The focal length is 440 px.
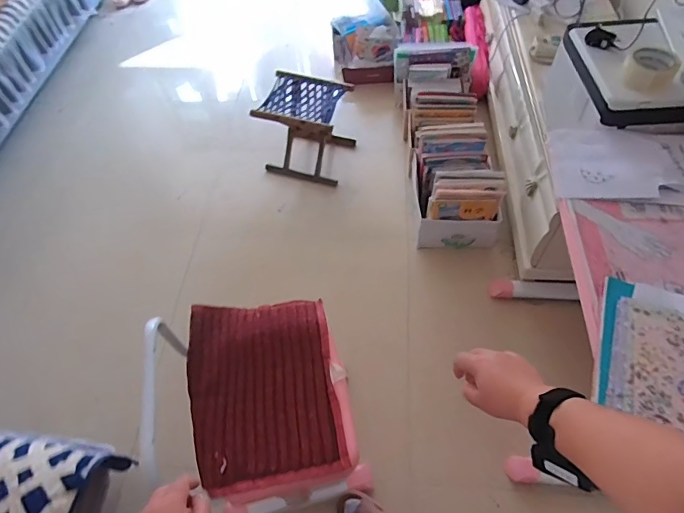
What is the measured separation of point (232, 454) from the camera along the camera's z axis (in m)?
0.942

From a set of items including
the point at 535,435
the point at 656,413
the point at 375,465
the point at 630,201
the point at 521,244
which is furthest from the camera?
the point at 521,244

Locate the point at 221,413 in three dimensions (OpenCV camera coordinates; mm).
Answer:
(-272, 356, 993)

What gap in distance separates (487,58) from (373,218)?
2.967 feet

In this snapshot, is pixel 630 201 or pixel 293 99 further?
pixel 293 99

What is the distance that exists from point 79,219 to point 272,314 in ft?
4.598

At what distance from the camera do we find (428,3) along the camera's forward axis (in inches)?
82.06

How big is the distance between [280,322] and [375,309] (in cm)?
51.9

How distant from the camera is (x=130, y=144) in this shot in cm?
241.4

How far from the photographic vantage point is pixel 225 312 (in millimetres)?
1136

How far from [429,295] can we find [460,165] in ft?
1.573

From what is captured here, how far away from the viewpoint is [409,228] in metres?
1.679

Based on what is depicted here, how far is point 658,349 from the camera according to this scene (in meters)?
0.685

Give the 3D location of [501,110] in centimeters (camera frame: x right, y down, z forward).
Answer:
(66.7, -61.4, 184.2)

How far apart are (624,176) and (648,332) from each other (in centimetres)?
38.0

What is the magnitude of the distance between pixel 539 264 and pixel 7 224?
2056mm

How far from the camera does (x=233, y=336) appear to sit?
109.2cm

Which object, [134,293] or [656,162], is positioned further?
[134,293]

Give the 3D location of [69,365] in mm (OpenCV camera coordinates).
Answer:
(-876, 351, 1415)

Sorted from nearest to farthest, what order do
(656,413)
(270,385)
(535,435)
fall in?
(535,435) < (656,413) < (270,385)

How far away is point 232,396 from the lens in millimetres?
1014

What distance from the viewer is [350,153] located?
1.916 meters

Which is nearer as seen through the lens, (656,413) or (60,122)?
(656,413)
